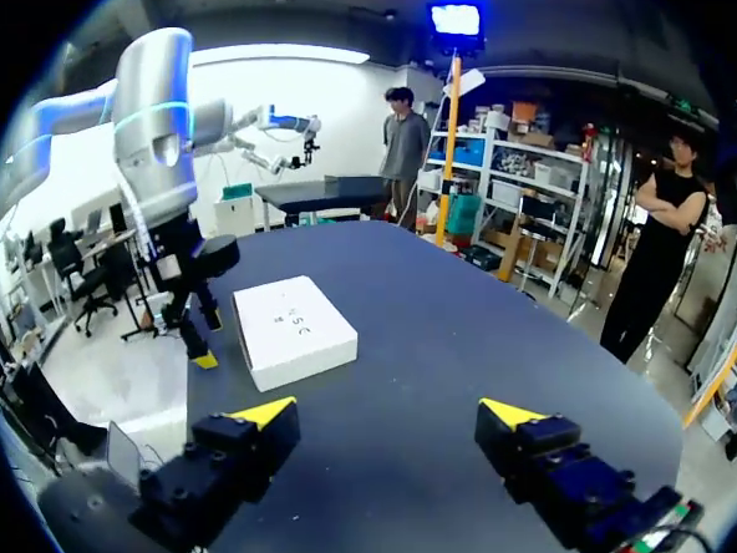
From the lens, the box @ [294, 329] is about 0.35 m away.
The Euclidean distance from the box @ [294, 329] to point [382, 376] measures 0.14 m.
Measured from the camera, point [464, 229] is 2.84 m away.
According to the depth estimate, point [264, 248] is 0.74 m from the camera.
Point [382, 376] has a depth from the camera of 0.33 m.
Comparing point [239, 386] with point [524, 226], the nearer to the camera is point [239, 386].
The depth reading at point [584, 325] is 1.72 m.
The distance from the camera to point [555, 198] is 2.12 m.
